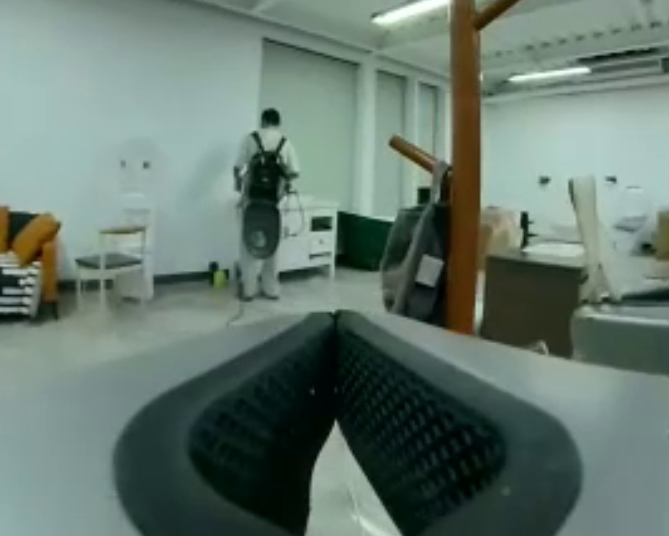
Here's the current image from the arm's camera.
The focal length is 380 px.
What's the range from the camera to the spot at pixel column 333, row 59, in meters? ~5.114 m
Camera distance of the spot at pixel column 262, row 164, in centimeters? ~365.4 cm
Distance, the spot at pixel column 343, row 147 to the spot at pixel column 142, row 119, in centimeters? ~296.8 cm
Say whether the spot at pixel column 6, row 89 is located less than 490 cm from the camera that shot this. yes
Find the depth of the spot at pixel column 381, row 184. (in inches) ~240.1 in
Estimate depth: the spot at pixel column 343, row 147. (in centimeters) ~553.4 cm
